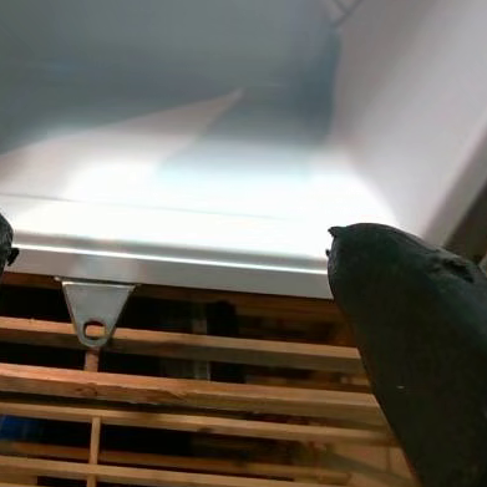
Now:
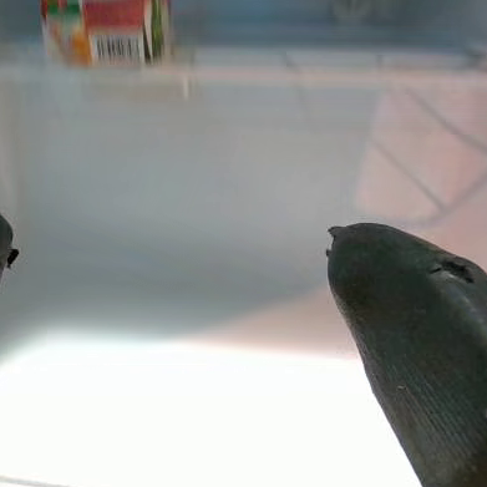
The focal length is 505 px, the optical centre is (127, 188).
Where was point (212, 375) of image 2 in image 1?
[130, 159]
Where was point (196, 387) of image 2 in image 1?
[114, 167]
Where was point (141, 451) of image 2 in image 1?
[63, 210]
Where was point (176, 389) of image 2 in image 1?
[96, 168]
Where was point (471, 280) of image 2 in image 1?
on the gripper
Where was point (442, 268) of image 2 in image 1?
on the gripper
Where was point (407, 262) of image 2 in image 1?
on the gripper
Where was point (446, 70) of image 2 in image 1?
out of view
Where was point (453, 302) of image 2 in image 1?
on the gripper
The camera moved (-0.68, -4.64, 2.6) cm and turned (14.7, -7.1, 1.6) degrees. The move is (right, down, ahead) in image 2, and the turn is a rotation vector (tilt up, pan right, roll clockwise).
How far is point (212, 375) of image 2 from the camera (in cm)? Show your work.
Match in image 1: (130, 159)
Lens distortion: small
Without the rotation = (130, 159) rotated by (-14.7, 7.1, -1.6) degrees = (195, 289)
Parallax in y = 289 - 375 = -86 px
Pixels from centre = 289 - 188 = 101 px
Depth = (focal length * move down - pixels from centre * move ahead) / parallax = (505 * (-4.64) - 101 * 2.6) / (-86) = (-2343.2 - 262.6) / (-86) = -2605.8 / (-86) = 30.3 cm
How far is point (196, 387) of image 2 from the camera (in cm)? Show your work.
Match in image 1: (114, 167)
Lens distortion: small
Without the rotation = (114, 167) rotated by (-14.7, 7.1, -1.6) degrees = (179, 298)
Parallax in y = 298 - 387 = -89 px
Pixels from centre = 298 - 188 = 110 px
Depth = (focal length * move down - pixels from centre * move ahead) / parallax = (505 * (-4.64) - 110 * 2.6) / (-89) = (-2343.2 - 286) / (-89) = -2629.2 / (-89) = 29.5 cm
